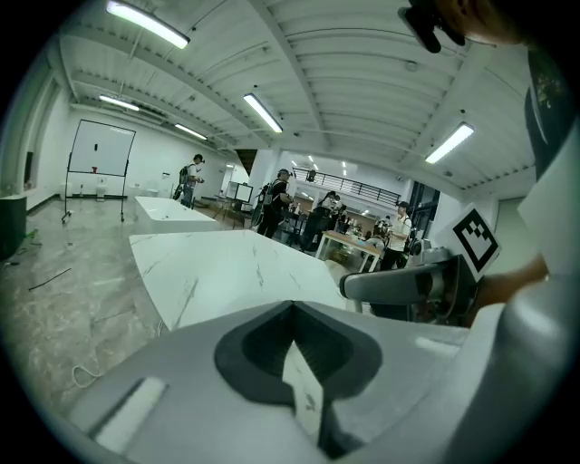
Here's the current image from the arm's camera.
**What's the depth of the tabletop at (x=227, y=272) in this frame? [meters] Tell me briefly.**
Roughly 0.4 m from the viewpoint.

